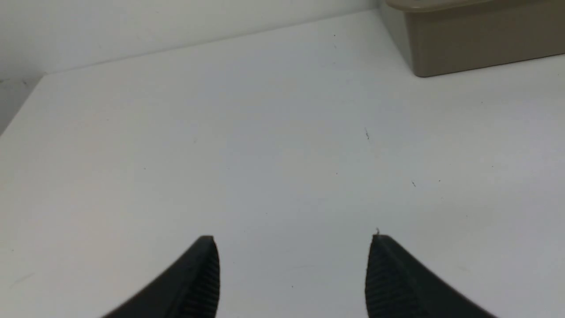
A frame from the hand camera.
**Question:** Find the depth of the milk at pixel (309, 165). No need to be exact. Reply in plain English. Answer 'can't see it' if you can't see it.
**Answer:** can't see it

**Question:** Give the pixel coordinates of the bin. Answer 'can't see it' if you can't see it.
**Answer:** (481, 44)

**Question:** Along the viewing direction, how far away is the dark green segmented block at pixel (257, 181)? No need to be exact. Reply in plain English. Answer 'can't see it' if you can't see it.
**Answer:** can't see it

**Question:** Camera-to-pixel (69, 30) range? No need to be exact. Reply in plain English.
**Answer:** The picture puts pixel (69, 30) at a depth of 52 centimeters.

